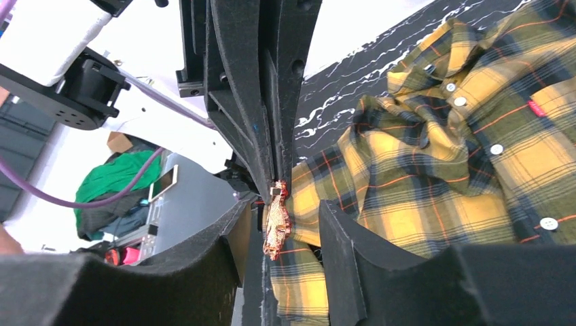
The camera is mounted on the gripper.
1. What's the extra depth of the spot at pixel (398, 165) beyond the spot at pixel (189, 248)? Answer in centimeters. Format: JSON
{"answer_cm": 32.9}
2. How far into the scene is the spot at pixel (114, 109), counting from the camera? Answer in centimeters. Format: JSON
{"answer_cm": 39.2}
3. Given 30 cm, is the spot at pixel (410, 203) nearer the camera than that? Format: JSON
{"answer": false}
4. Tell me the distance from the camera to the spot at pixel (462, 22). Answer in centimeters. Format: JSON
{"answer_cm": 45.3}
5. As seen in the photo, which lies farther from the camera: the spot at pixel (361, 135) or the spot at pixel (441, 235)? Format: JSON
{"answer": "spot at pixel (361, 135)"}
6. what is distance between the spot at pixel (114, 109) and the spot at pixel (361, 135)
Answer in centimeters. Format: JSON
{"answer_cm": 36.5}
